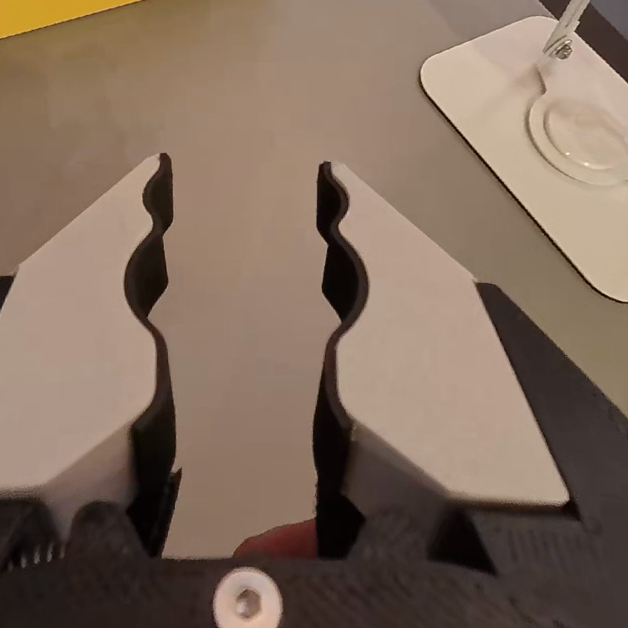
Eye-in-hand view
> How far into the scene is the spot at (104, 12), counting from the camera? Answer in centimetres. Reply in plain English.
Measured from the camera, the spot at (104, 12) is 36.9 centimetres away.
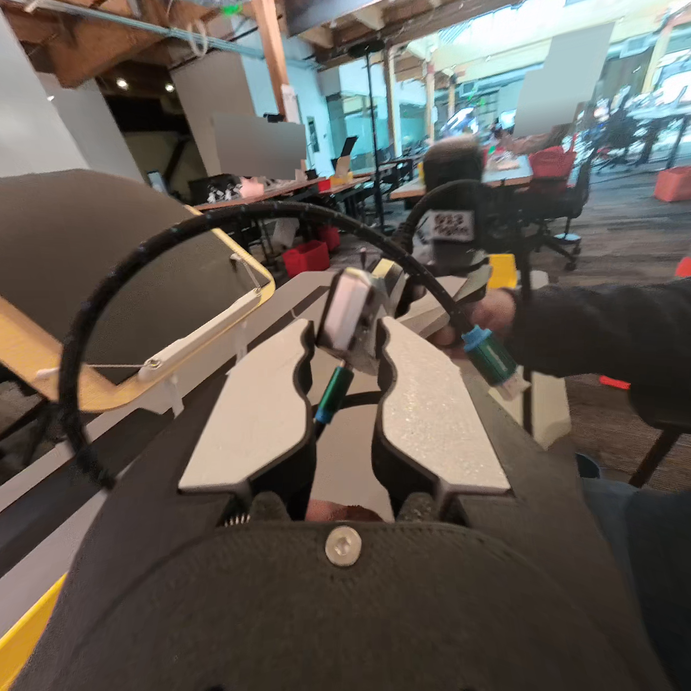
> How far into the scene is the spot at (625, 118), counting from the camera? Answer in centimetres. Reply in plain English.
Measured from the camera, the spot at (625, 118) is 409.9 centimetres away.
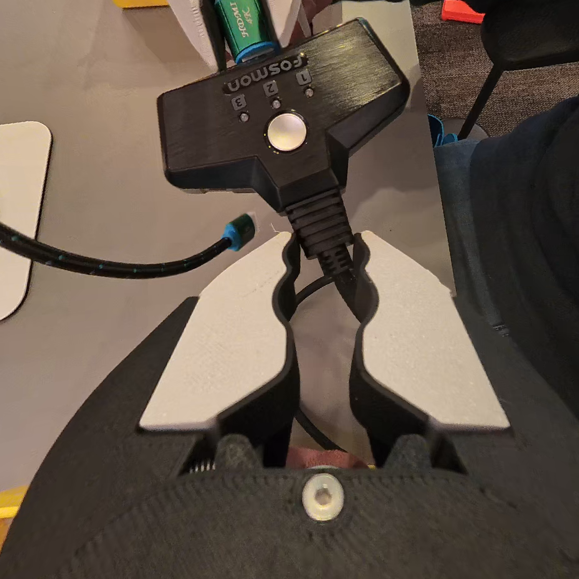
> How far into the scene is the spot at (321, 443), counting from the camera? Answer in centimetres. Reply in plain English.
Measured from the camera, the spot at (321, 443) is 27.4 centimetres away.
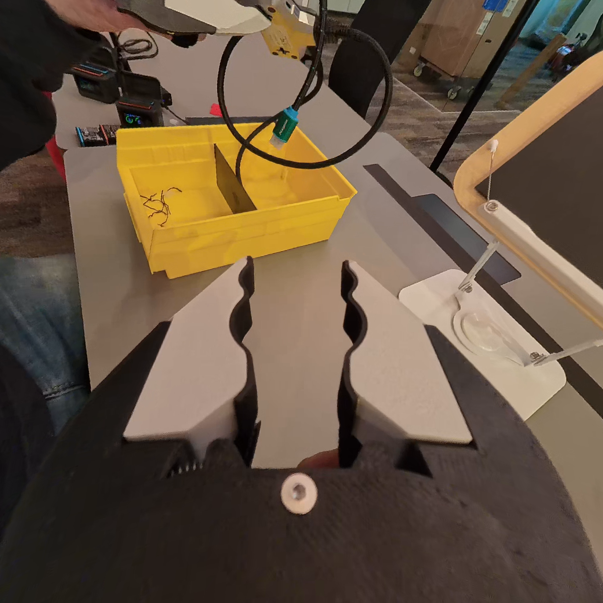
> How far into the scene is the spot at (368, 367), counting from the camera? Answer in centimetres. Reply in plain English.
Measured from the camera, the spot at (368, 367) is 7.9 centimetres away.
